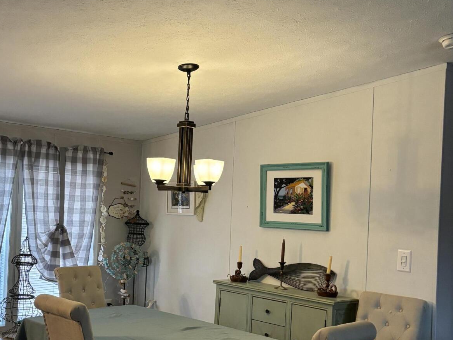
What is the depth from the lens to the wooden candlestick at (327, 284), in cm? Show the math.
Edge pixels: (326, 271), (326, 297)
True size across the view ≈ 18.0 cm
Apparent size = 297 − 271 = 26 px
Focal length ≈ 580 px
Distance = focal length × true size / apparent size = 580 × 18.0 / 26 = 401.5 cm
